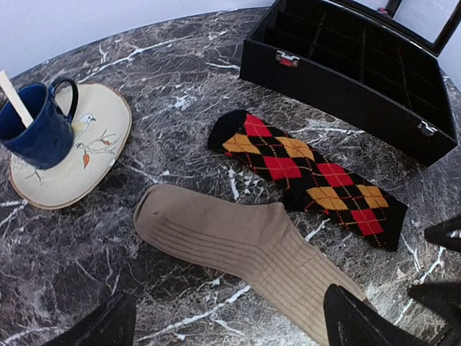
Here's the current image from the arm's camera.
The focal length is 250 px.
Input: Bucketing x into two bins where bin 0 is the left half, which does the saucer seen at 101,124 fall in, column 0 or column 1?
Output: column 0
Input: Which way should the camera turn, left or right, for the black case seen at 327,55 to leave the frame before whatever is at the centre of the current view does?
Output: left
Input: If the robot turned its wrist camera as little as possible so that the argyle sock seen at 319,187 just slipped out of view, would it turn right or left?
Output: left
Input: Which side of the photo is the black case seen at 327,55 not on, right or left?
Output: left
